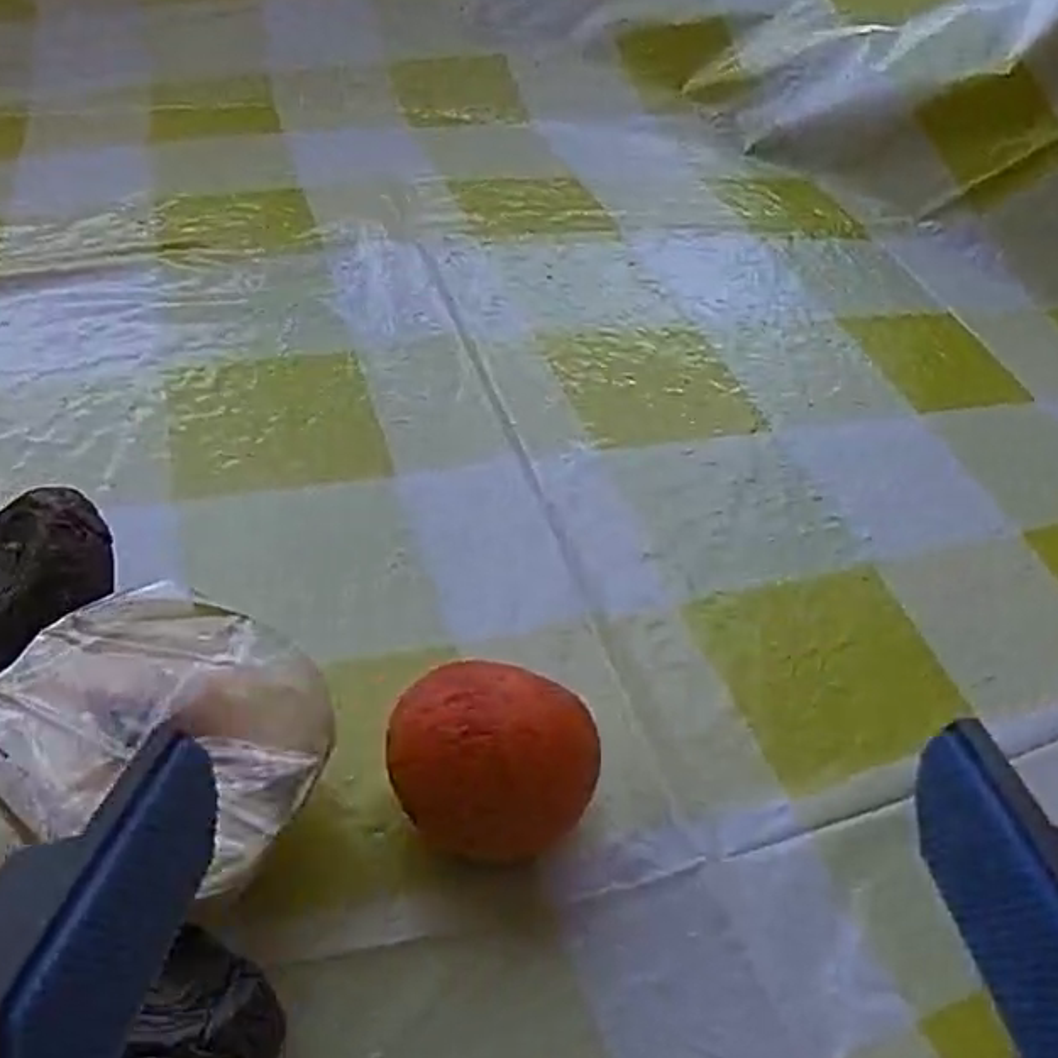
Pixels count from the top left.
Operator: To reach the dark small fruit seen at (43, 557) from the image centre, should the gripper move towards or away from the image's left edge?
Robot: towards
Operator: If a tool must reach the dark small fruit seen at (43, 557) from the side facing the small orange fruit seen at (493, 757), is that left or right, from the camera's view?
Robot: right
